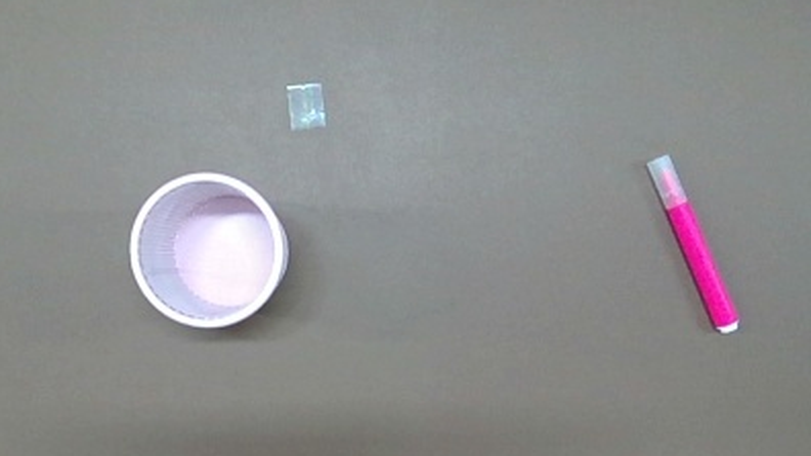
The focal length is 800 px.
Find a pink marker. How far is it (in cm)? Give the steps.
Location: (676, 203)
Endpoints: (657, 158), (730, 331)
Size in pixels = sqrt((730 - 657)^2 + (331 - 158)^2) = 188 px
True size ≈ 13.1 cm
Depth = focal length * true size / size in pixels = 800 * 13.1 / 188 = 55.7 cm
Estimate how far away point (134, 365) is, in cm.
57.2
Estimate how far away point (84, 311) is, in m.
0.57
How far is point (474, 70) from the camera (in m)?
0.54
